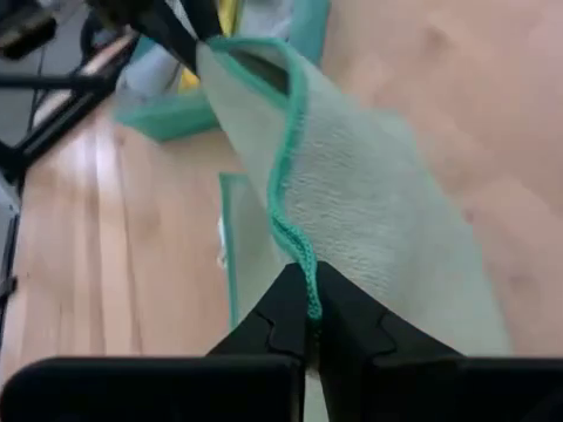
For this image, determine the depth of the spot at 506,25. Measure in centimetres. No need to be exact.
31cm
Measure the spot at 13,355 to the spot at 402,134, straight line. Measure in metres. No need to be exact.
0.50m
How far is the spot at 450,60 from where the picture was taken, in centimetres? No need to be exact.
32cm
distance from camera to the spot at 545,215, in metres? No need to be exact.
0.23m
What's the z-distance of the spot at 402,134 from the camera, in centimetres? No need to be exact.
31cm
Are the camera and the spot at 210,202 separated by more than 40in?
no
